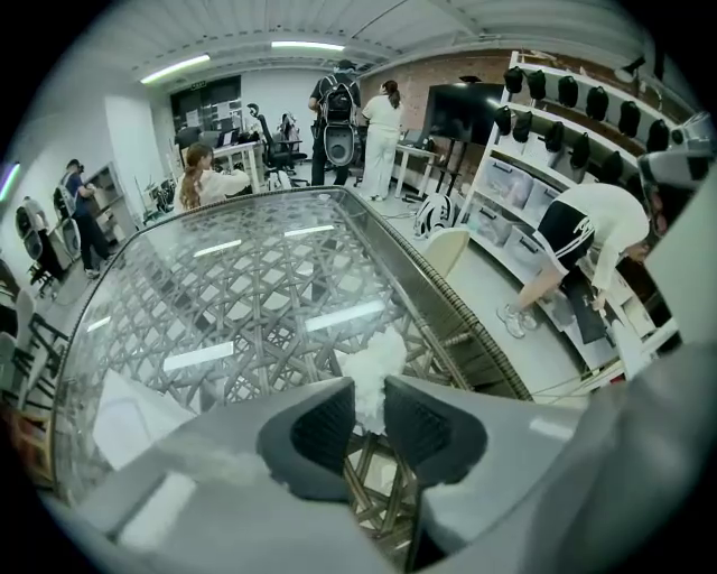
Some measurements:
<question>How far from the camera would you say point (x=342, y=168) is?</question>
<answer>5.7ft.</answer>
<question>Next: point (x=299, y=218) or point (x=415, y=191), which is closer to the camera?</question>
<answer>Point (x=299, y=218).</answer>
<question>Please give distance of point (x=299, y=218) from point (x=385, y=193).</question>
<answer>7.2ft.</answer>
<question>What's the as-the-crow-flies distance from point (x=415, y=191) to point (x=368, y=223)?</question>
<answer>9.7ft.</answer>
<question>Along the viewing direction, how far away is point (x=220, y=225)?</question>
<answer>0.8ft.</answer>
